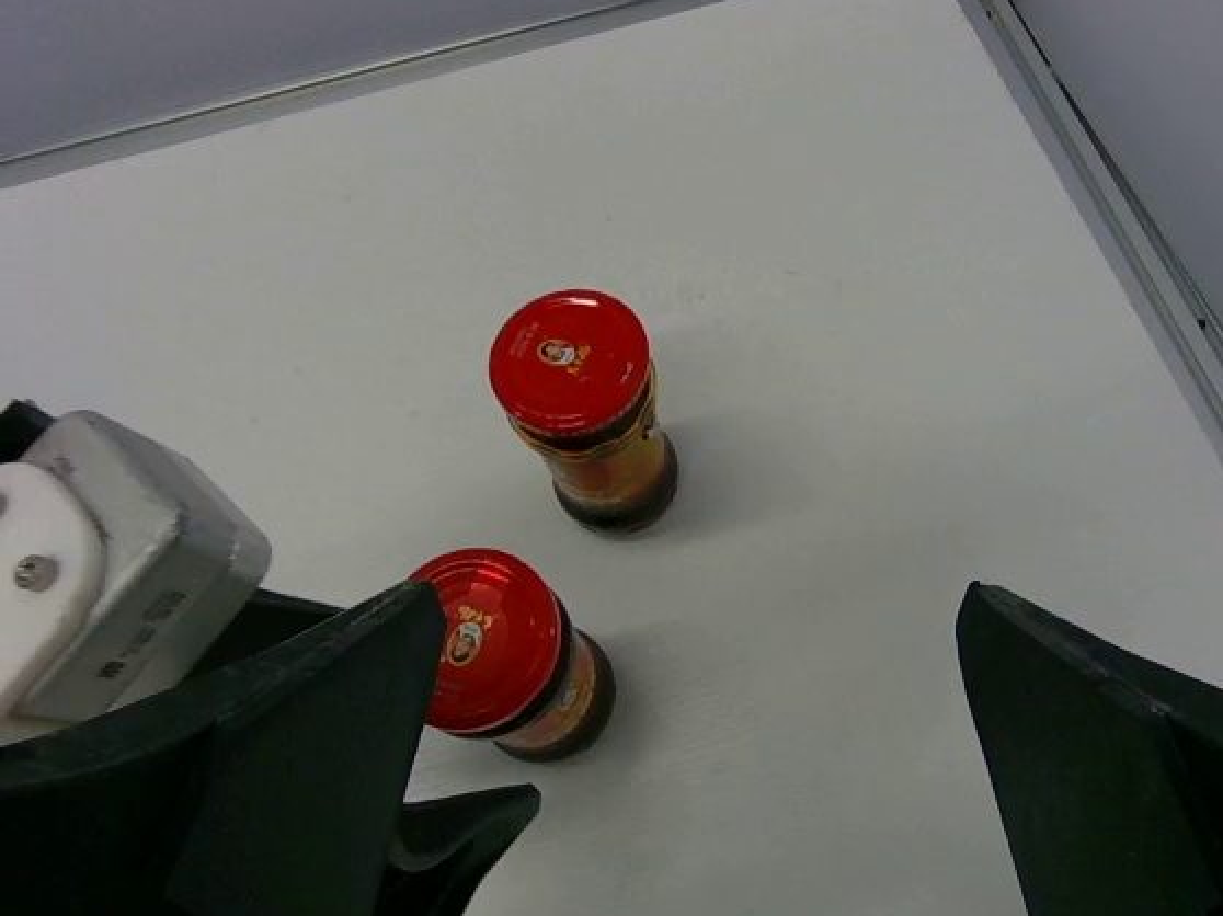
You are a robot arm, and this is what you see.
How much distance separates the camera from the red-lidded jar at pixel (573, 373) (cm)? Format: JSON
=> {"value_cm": 34.1}
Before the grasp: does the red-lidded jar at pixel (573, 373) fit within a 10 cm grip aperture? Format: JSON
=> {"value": true}
